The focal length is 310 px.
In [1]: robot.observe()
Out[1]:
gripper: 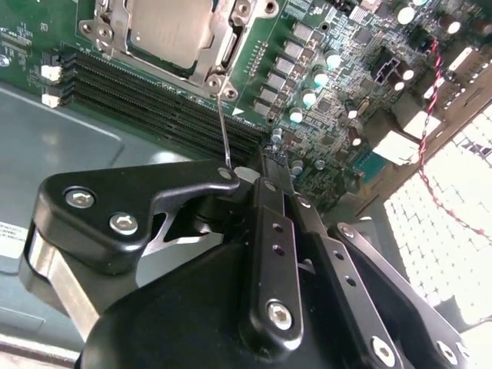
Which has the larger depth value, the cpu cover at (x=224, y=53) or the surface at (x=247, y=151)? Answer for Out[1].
the surface at (x=247, y=151)
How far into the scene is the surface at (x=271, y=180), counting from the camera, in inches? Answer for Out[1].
5.0 in
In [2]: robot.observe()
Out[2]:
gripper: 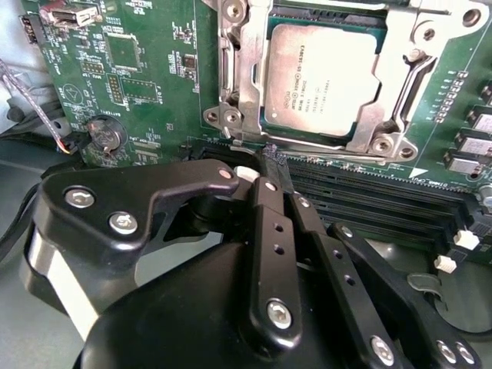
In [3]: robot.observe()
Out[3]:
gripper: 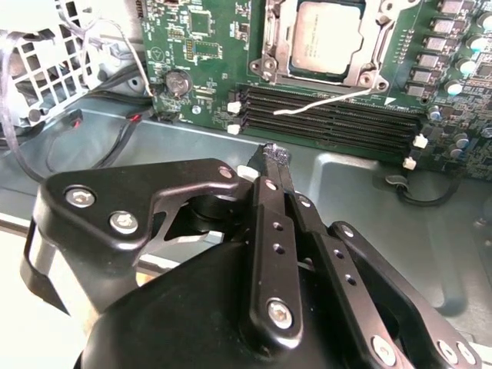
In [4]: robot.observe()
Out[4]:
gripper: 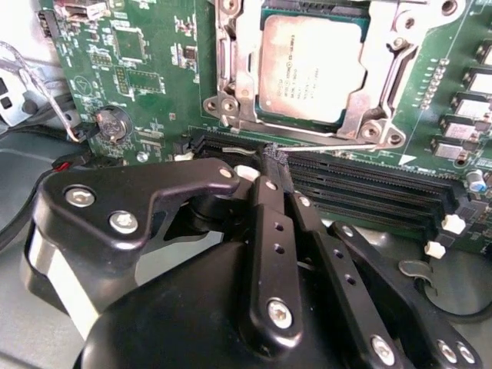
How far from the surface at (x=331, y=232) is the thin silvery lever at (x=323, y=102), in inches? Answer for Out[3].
5.6 in
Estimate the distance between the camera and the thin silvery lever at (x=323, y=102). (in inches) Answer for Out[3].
9.0 in
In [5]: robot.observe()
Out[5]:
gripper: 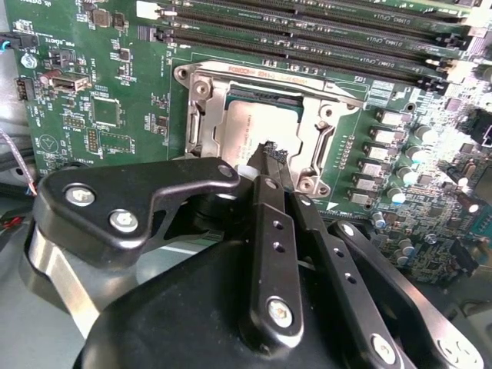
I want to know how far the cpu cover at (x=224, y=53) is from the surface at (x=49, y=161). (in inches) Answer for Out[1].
4.9 in
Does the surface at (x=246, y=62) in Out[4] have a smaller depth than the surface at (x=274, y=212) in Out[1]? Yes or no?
no
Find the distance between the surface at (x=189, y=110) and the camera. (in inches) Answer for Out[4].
6.6 in
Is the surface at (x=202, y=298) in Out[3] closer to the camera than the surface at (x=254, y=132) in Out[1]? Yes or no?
yes
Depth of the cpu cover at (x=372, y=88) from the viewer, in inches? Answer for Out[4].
5.0 in
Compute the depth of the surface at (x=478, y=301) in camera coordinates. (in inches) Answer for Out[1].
4.8 in
